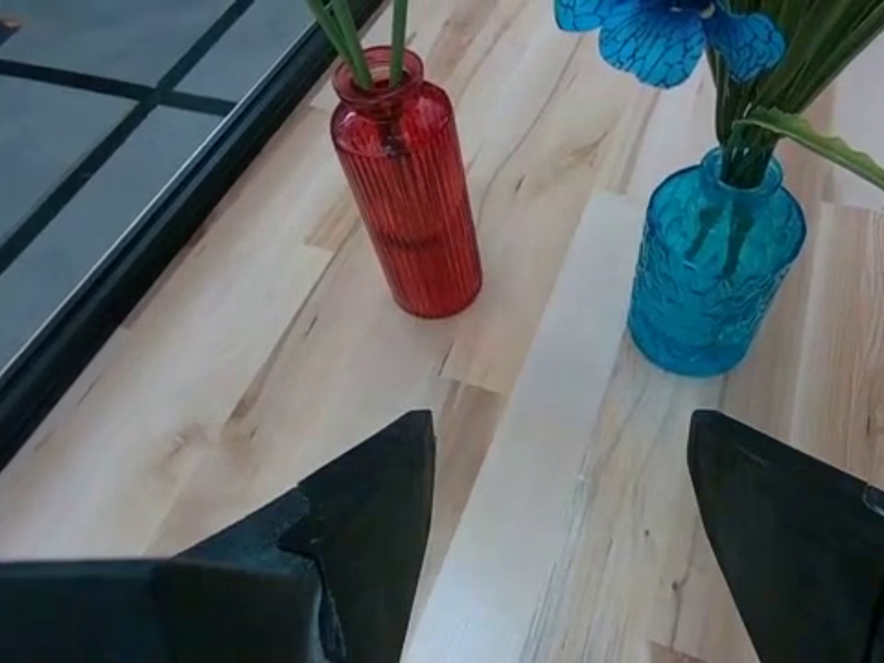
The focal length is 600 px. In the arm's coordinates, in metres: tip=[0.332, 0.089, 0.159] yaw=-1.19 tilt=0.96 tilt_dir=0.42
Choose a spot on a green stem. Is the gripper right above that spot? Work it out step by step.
Green stem: at (768, 118)
Spot straight below the gripper: (555, 612)
Gap right in the image ≈ 0.066 m
Gap up in the image ≈ 0.103 m
Image right, in the arm's axes = (cos(yaw), sin(yaw)) = (cos(-1.19), sin(-1.19)) = (0.372, -0.928)
Image up, in the arm's axes = (-sin(yaw), cos(yaw)) = (0.928, 0.372)
Move = gap right × image right + gap up × image up = 0.066 × (0.372, -0.928) + 0.103 × (0.928, 0.372) = (0.120, -0.023) m
Goal = tip + move = (0.332, 0.089) + (0.120, -0.023) = (0.452, 0.066) m
Length of the move = √(0.120² + (-0.023)²) = 0.122 m
Lined up (within 0.02 m)? 0.122 ≥ 0.02, so no
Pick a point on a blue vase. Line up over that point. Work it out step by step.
Blue vase: at (724, 231)
Spot straight below the gripper: (555, 612)
Gap right in the image ≈ 0.069 m
Gap up in the image ≈ 0.116 m
Image right, in the arm's axes = (cos(yaw), sin(yaw)) = (cos(-1.19), sin(-1.19)) = (0.372, -0.928)
Image up, in the arm's axes = (-sin(yaw), cos(yaw)) = (0.928, 0.372)
Move = gap right × image right + gap up × image up = 0.069 × (0.372, -0.928) + 0.116 × (0.928, 0.372) = (0.133, -0.021) m
Goal = tip + move = (0.332, 0.089) + (0.133, -0.021) = (0.465, 0.068) m
Length of the move = √(0.133² + (-0.021)²) = 0.135 m
Lined up before the move (within 0.02 m)? 0.135 ≥ 0.02, so no
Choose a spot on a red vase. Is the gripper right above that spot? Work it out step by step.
Red vase: at (393, 126)
Spot straight below the gripper: (555, 612)
Gap right in the image ≈ -0.058 m
Gap up in the image ≈ 0.158 m
Image right, in the arm's axes = (cos(yaw), sin(yaw)) = (cos(-1.19), sin(-1.19)) = (0.372, -0.928)
Image up, in the arm's axes = (-sin(yaw), cos(yaw)) = (0.928, 0.372)
Move = gap right × image right + gap up × image up = -0.058 × (0.372, -0.928) + 0.158 × (0.928, 0.372) = (0.125, 0.113) m
Goal = tip + move = (0.332, 0.089) + (0.125, 0.113) = (0.457, 0.202) m
Length of the move = √(0.125² + 0.113²) = 0.169 m
Lined up (within 0.02 m)? 0.169 ≥ 0.02, so no
